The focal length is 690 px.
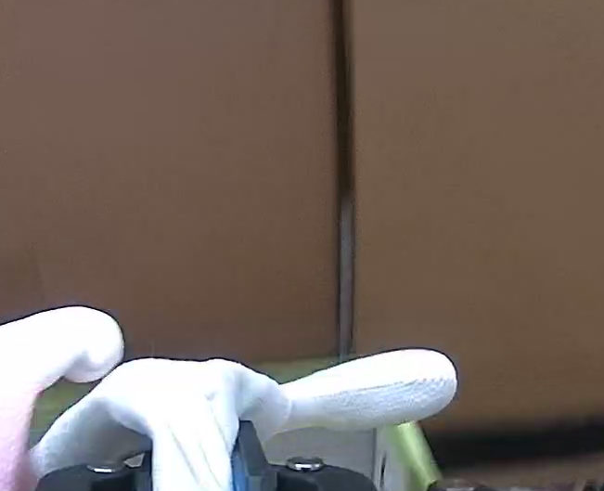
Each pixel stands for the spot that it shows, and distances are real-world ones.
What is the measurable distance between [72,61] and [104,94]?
18 mm

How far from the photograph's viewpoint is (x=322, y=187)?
0.926 ft

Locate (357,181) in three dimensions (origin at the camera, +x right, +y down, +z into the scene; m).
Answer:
(0.023, -0.026, 0.282)

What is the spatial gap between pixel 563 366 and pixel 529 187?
97mm

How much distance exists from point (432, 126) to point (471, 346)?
4.15 inches

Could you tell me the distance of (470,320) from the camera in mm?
312

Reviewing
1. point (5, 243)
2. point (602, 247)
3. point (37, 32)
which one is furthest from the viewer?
point (602, 247)

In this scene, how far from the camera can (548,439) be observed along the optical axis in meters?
0.340

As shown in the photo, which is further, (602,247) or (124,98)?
(602,247)

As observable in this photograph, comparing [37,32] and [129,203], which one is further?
[129,203]

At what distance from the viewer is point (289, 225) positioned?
0.285m

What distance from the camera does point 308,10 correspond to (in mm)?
258

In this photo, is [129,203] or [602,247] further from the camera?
[602,247]

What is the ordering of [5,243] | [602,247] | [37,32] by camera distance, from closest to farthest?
[37,32], [5,243], [602,247]

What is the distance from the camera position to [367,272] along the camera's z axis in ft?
0.970

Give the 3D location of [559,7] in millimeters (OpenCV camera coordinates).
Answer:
(113, -101, 271)

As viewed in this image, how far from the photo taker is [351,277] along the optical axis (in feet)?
0.972

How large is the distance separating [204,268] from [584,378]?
0.668ft

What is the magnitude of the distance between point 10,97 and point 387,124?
0.150m

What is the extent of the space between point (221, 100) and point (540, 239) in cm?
15.6

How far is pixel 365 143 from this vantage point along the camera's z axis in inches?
10.92

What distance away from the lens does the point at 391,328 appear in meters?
0.306

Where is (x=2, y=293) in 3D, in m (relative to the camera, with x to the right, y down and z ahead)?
(-0.126, 0.020, 0.271)
